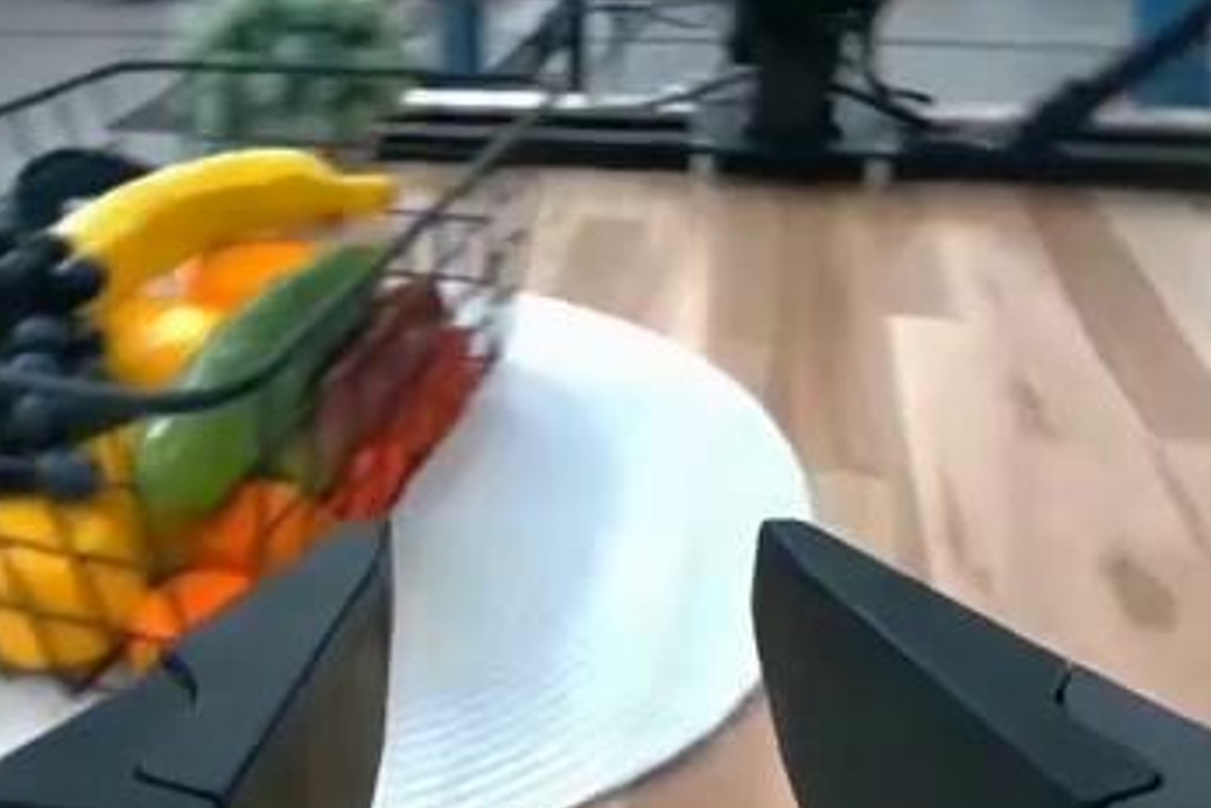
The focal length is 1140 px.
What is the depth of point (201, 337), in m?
0.42
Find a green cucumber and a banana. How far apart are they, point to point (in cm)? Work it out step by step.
Green cucumber: at (197, 449), depth ≈ 35.4 cm
Banana: at (239, 194), depth ≈ 48.9 cm
Difference in the image plane ≈ 10.3 cm
Depth difference = 48.9 - 35.4 = 13.5 cm
Total distance = √(difference in the image plane² + depth difference²) = √(10.3² + 13.5²) = 17.0 cm
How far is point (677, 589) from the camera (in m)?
0.38
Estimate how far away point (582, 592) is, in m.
0.38
